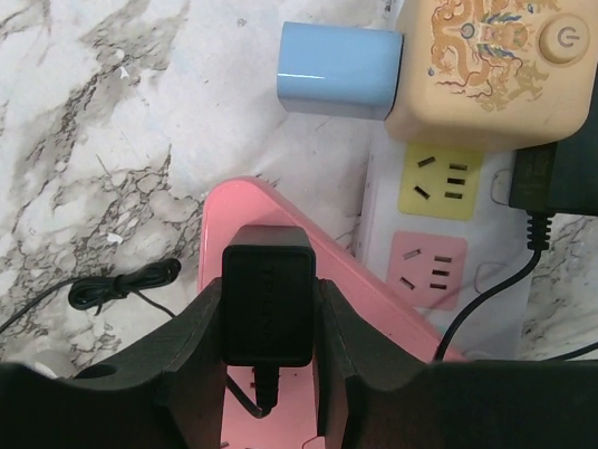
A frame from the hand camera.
Question: How much depth separates pixel (x=589, y=65) from pixel (x=594, y=201)? Tell me briefly.
Answer: It's 2.3 centimetres deeper.

Question: Does the gap between the lens and pixel (x=545, y=387) exceed 2 centimetres?
Answer: Yes.

Question: Say the depth of pixel (x=360, y=3). Tell me briefly.
Answer: Around 21.7 centimetres.

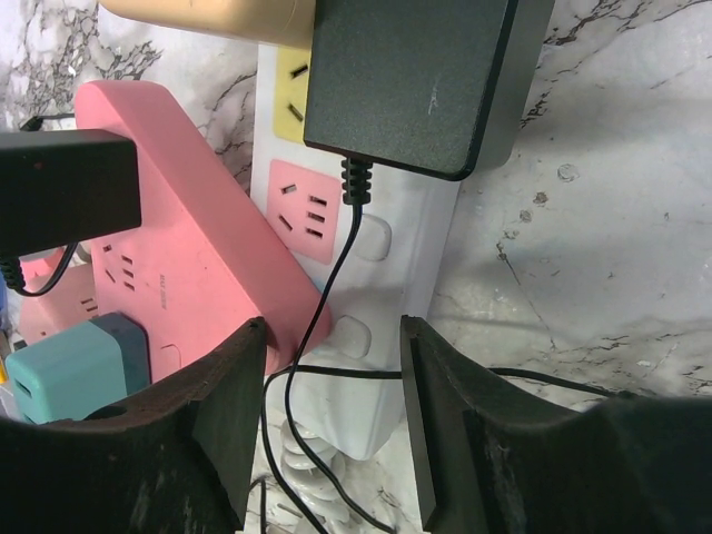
Question: How much depth separates pixel (x=424, y=393) from pixel (x=156, y=56)? Tell me briefly.
Answer: It's 12.5 centimetres deeper.

Question: Does the gap between the lens and pixel (x=344, y=26) exceed 4 centimetres?
Answer: Yes.

Question: Say the depth of pixel (x=419, y=159). Tell me briefly.
Answer: Around 9.4 centimetres.

